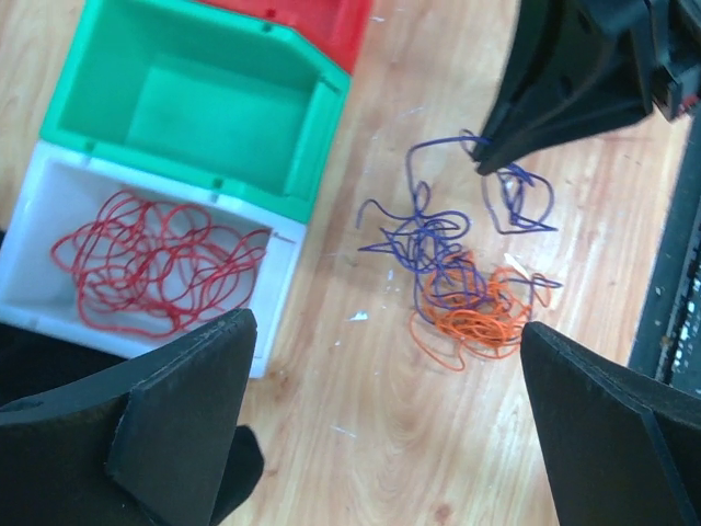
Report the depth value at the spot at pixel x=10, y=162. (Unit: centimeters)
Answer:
The spot at pixel x=10, y=162 lies at roughly 41.2 centimeters from the camera.
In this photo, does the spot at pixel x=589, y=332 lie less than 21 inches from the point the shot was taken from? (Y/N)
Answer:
Y
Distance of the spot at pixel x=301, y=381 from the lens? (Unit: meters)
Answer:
The camera is separated from the spot at pixel x=301, y=381 by 0.388 meters.
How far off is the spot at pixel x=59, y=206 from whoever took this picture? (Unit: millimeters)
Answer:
Relative to the camera, the spot at pixel x=59, y=206 sits at a depth of 349 millimeters.
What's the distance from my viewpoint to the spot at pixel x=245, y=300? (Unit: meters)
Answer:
The spot at pixel x=245, y=300 has a depth from the camera of 0.387 meters.
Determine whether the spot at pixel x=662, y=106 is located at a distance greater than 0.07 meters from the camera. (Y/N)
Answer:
Y
